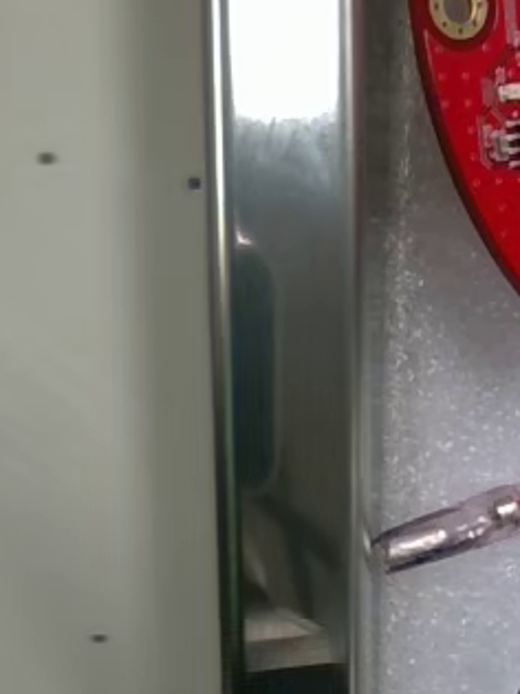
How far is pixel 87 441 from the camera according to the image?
0.123 m

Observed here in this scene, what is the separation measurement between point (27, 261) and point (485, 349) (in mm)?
66

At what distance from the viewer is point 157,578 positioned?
4.90 inches

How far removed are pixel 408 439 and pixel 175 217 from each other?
46 mm

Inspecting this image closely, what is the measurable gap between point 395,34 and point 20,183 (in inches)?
2.20

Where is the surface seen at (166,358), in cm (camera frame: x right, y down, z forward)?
(-1.3, 0.2, 12.3)

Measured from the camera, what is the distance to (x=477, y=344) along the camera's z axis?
0.129 m

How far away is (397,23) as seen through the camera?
0.129 m

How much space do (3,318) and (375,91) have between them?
0.061 meters

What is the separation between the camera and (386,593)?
12.8 cm

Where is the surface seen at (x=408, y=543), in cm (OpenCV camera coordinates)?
(2.2, 3.0, 12.8)

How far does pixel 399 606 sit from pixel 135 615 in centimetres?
4.0

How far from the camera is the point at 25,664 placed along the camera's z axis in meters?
0.123

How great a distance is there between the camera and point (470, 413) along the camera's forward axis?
0.425 ft

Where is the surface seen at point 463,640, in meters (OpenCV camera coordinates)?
(0.032, 0.046, 0.130)

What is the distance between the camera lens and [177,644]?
125 mm

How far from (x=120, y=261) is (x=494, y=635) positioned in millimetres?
80

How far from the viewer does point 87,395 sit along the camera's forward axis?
0.123m
